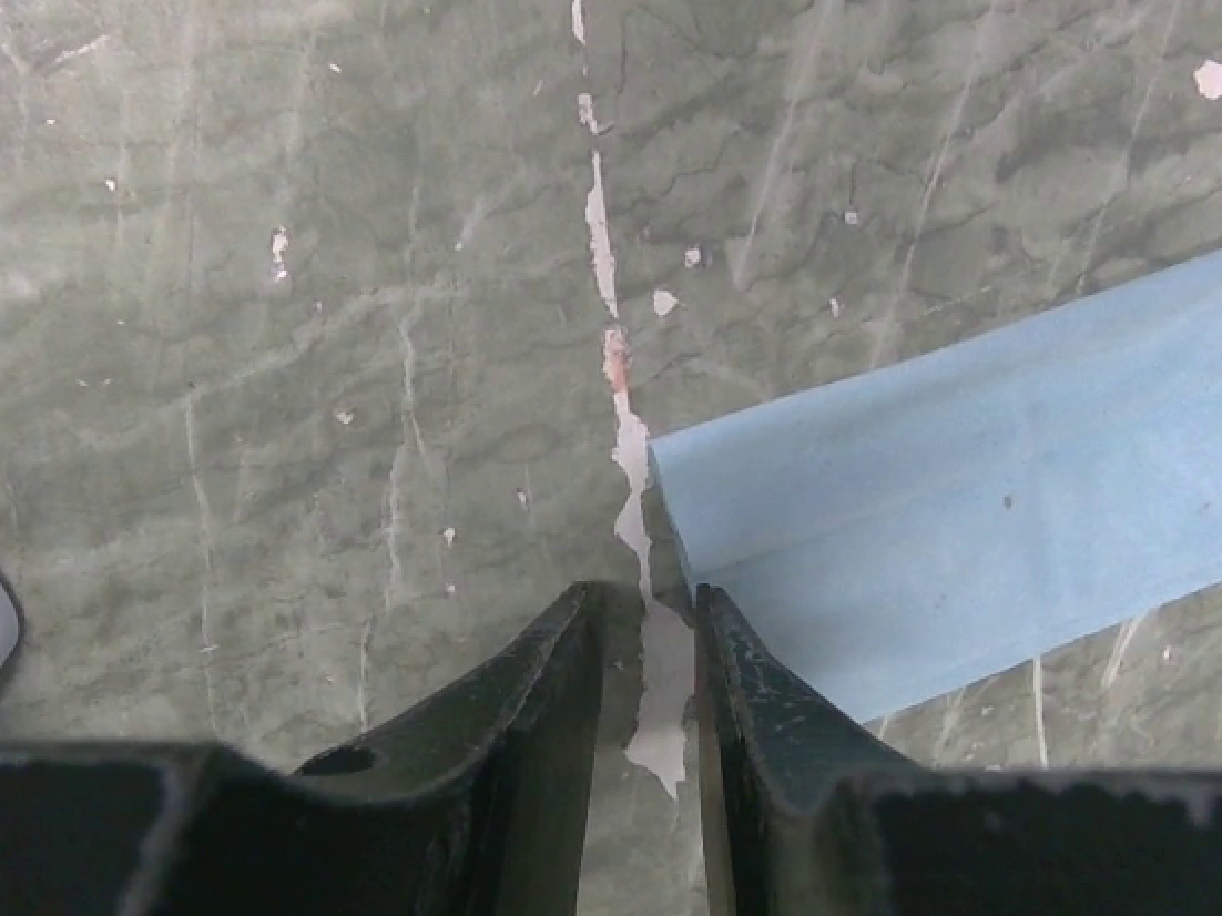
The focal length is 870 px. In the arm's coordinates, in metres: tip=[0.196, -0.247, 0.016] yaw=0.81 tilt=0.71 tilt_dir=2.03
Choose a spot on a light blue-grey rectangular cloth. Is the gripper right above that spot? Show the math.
Light blue-grey rectangular cloth: at (919, 524)
Going straight down, the gripper lands at: (678, 593)
Offset right in the image: about 0.048 m
Offset up in the image: about 0.009 m
Image right, in the arm's axes = (cos(yaw), sin(yaw)) = (cos(0.81), sin(0.81)) = (0.689, 0.724)
Image up, in the arm's axes = (-sin(yaw), cos(yaw)) = (-0.724, 0.689)
Move = offset right * image right + offset up * image up = 0.048 * (0.689, 0.724) + 0.009 * (-0.724, 0.689) = (0.027, 0.041) m
Target = tip + move = (0.196, -0.247) + (0.027, 0.041) = (0.223, -0.206) m
Distance to move = sqrt(0.027^2 + 0.041^2) = 0.049 m
Lined up (within 0.02 m)? 0.049 >= 0.02, so no
